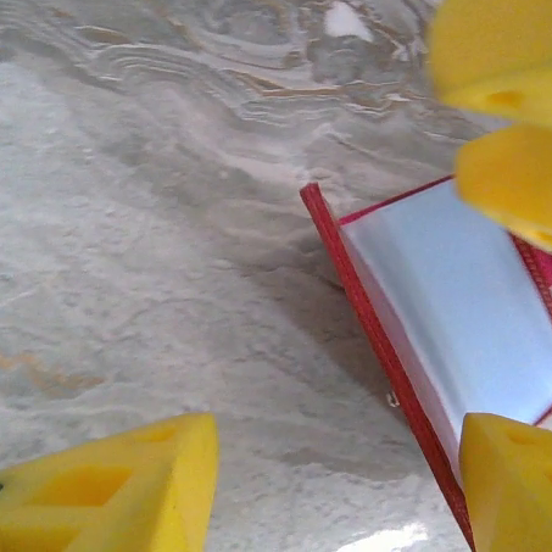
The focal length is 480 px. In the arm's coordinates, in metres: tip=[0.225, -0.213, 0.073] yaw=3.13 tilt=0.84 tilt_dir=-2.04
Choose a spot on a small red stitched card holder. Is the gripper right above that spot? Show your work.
Small red stitched card holder: pixel (450, 295)
Where the gripper would land: (251, 426)
Gap right in the picture ~ 0.073 m
Gap up in the picture ~ 0.046 m
Picture right, in the arm's axes = (cos(yaw), sin(yaw)) = (cos(3.13), sin(3.13)) = (-1.000, 0.012)
Picture up, in the arm's axes = (-sin(yaw), cos(yaw)) = (-0.012, -1.000)
Move = gap right * picture right + gap up * picture up = 0.073 * (-1.000, 0.012) + 0.046 * (-0.012, -1.000) = (-0.074, -0.045) m
Goal = tip + move = (0.225, -0.213) + (-0.074, -0.045) = (0.151, -0.258) m
Distance to move = sqrt((-0.074)**2 + (-0.045)**2) = 0.087 m
Lined up (within 0.02 m)? 0.087 >= 0.02, so no
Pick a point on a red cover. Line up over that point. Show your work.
Red cover: pixel (547, 268)
Where the gripper would land: (251, 426)
Gap right in the picture ~ 0.127 m
Gap up in the picture ~ 0.062 m
Picture right, in the arm's axes = (cos(yaw), sin(yaw)) = (cos(3.13), sin(3.13)) = (-1.000, 0.012)
Picture up, in the arm's axes = (-sin(yaw), cos(yaw)) = (-0.012, -1.000)
Move = gap right * picture right + gap up * picture up = 0.127 * (-1.000, 0.012) + 0.062 * (-0.012, -1.000) = (-0.128, -0.060) m
Goal = tip + move = (0.225, -0.213) + (-0.128, -0.060) = (0.097, -0.273) m
Distance to move = sqrt((-0.128)**2 + (-0.060)**2) = 0.141 m
Lined up before the move (within 0.02 m)? 0.141 >= 0.02, so no
